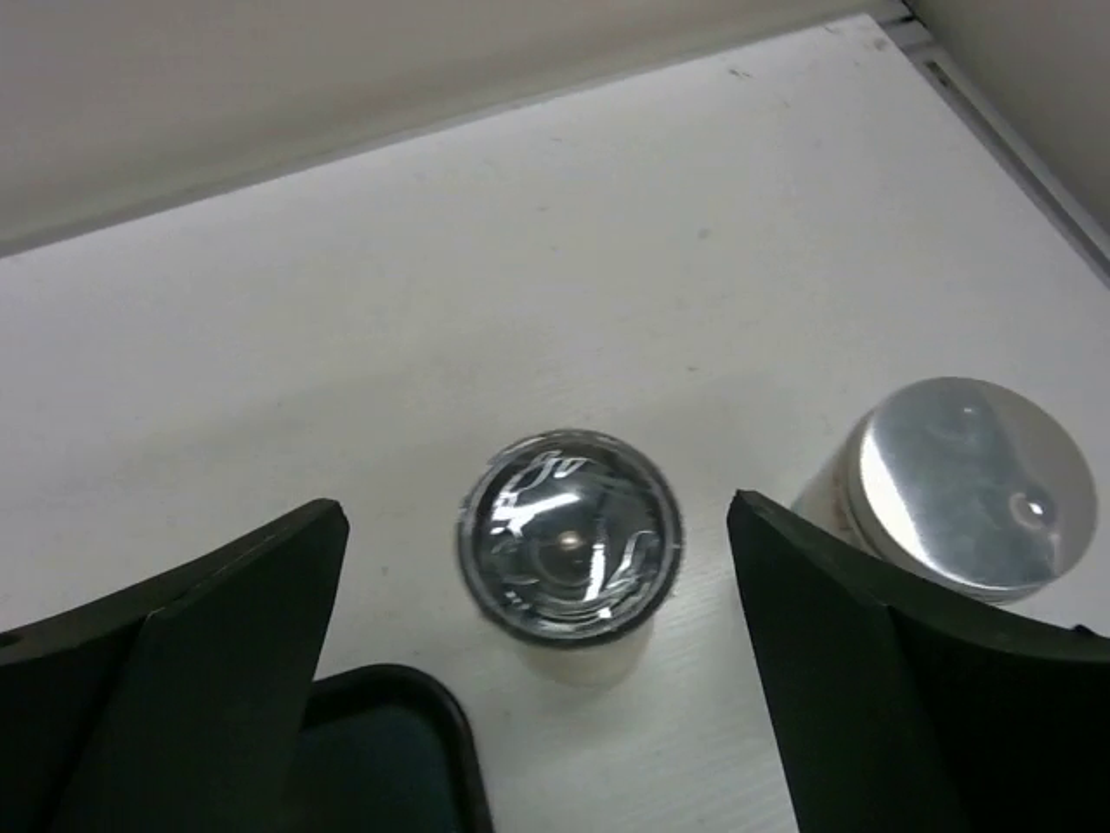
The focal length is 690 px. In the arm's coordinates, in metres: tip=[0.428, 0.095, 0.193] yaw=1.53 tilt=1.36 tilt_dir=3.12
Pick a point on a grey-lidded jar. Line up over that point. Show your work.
Grey-lidded jar: pixel (571, 535)
Going straight down, the gripper lands at: (552, 563)
Error right in the image ≈ 0.005 m
Error up in the image ≈ 0.008 m
Image right, in the arm's axes = (cos(yaw), sin(yaw)) = (cos(1.53), sin(1.53)) = (0.041, 0.999)
Image up, in the arm's axes = (-sin(yaw), cos(yaw)) = (-0.999, 0.041)
Move = error right × image right + error up × image up = 0.005 × (0.041, 0.999) + 0.008 × (-0.999, 0.041) = (-0.008, 0.005) m
Goal = tip + move = (0.428, 0.095) + (-0.008, 0.005) = (0.420, 0.100) m
Length of the move = √((-0.008)² + 0.005²) = 0.009 m
Lined up before the move (within 0.02 m)? 0.009 < 0.02, so yes
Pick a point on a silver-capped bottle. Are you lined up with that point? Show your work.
Silver-capped bottle: pixel (954, 486)
Going straight down, the gripper lands at: (552, 563)
Error right in the image ≈ 0.102 m
Error up in the image ≈ 0.011 m
Image right, in the arm's axes = (cos(yaw), sin(yaw)) = (cos(1.53), sin(1.53)) = (0.041, 0.999)
Image up, in the arm's axes = (-sin(yaw), cos(yaw)) = (-0.999, 0.041)
Move = error right × image right + error up × image up = 0.102 × (0.041, 0.999) + 0.011 × (-0.999, 0.041) = (-0.007, 0.102) m
Goal = tip + move = (0.428, 0.095) + (-0.007, 0.102) = (0.421, 0.197) m
Length of the move = √((-0.007)² + 0.102²) = 0.102 m
Lined up (within 0.02 m)? 0.102 ≥ 0.02, so no
